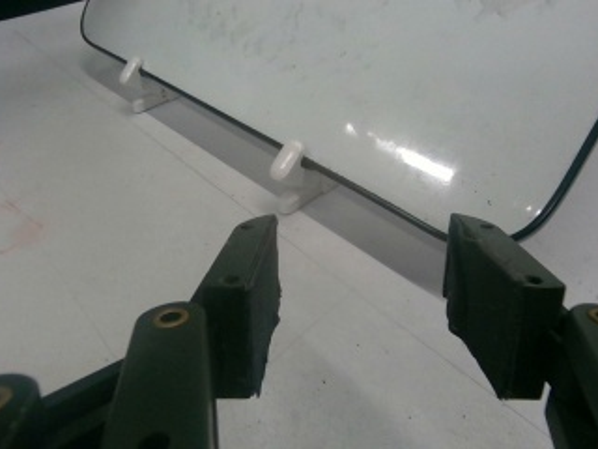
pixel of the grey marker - not found
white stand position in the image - 288,169
